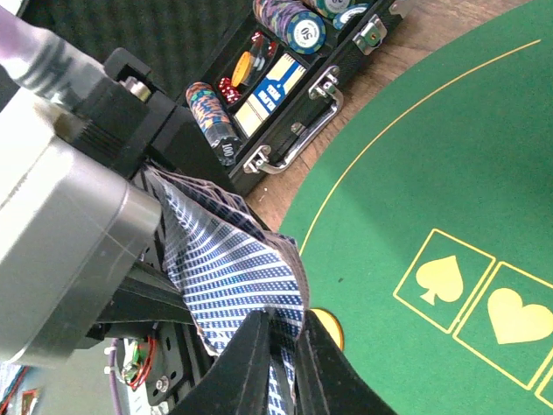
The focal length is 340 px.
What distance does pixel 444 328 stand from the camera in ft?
0.703

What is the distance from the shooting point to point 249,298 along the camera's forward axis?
10.9 centimetres

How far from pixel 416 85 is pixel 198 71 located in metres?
0.308

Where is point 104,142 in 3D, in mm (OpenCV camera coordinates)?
(-36, -14, 71)

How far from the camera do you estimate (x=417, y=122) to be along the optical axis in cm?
27.2

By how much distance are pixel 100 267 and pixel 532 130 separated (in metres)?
0.256

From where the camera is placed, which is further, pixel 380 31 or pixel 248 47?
pixel 248 47

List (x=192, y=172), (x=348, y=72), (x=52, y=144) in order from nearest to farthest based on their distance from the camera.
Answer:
(x=52, y=144), (x=192, y=172), (x=348, y=72)

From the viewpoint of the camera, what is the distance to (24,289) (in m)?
0.060

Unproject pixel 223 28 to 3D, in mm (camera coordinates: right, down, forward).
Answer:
(-71, -241, 456)

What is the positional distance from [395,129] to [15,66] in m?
0.268

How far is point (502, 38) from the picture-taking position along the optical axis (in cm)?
24.7

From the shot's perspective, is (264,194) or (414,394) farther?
(264,194)

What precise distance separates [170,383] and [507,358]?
308 mm

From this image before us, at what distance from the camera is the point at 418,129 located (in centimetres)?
26.9

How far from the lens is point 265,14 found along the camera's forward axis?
0.392m

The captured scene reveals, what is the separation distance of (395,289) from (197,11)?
414 mm

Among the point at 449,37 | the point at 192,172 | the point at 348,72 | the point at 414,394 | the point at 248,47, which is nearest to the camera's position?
the point at 192,172

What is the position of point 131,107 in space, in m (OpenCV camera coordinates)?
(-0.031, -0.021, 0.072)

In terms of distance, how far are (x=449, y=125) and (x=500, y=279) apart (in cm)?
11.6

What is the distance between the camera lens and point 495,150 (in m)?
0.227

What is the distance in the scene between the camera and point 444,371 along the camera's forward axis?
207mm

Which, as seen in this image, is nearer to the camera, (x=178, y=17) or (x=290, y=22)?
(x=290, y=22)
